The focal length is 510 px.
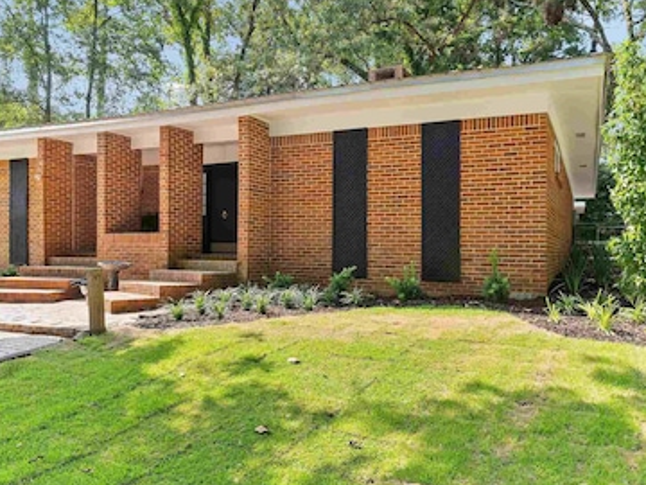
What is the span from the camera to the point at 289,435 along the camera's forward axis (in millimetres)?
3251

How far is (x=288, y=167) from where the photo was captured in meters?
9.22

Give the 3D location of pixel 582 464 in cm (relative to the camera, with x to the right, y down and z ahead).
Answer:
(143, 122, 261)

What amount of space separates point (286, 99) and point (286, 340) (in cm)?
452

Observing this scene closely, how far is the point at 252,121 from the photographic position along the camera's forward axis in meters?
8.93

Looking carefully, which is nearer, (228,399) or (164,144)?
(228,399)

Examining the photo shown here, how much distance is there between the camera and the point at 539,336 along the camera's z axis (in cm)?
497

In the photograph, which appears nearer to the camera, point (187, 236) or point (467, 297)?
point (467, 297)

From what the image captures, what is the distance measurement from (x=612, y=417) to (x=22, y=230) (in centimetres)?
1249

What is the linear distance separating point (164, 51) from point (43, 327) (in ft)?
70.9

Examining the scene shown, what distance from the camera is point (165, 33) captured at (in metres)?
24.0

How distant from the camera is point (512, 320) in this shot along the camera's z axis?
574 centimetres

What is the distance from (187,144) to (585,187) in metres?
14.3

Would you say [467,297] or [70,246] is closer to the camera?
[467,297]

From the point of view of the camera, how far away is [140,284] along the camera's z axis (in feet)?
28.6

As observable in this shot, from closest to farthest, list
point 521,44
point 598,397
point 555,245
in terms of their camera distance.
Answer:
point 598,397 → point 555,245 → point 521,44

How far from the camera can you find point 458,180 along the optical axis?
7.64 meters

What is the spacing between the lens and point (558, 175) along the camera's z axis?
32.1 ft

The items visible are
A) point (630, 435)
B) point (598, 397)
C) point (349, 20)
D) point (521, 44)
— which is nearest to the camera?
point (630, 435)

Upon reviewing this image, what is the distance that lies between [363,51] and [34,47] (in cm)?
1564

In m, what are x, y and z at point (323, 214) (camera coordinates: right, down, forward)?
(0.06, -0.47, 8.84)

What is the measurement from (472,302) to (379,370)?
128 inches

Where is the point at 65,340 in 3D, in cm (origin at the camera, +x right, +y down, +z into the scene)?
(-294, 114, 616)
